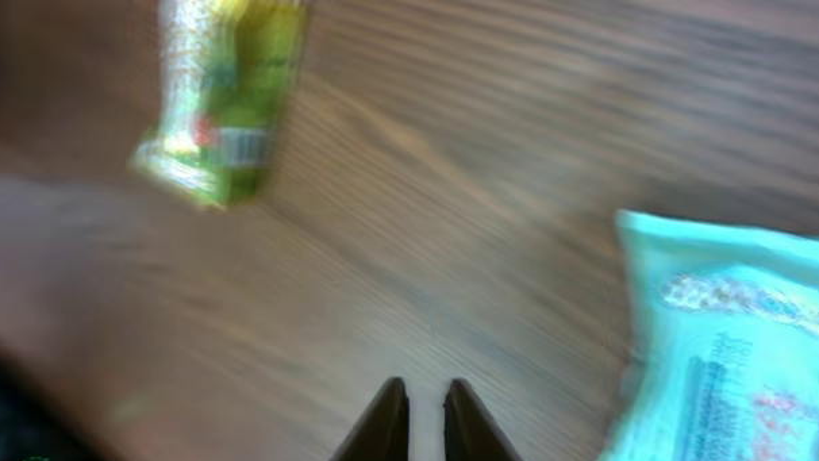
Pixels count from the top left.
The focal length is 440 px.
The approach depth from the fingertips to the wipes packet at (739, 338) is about 0.066 m.
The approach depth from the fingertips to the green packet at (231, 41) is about 0.149 m.
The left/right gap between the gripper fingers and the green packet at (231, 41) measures 0.090 m left.
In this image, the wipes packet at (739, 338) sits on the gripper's right.
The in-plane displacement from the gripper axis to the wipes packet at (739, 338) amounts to 0.122 m right and 0.033 m down.
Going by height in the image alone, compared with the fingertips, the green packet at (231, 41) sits higher.
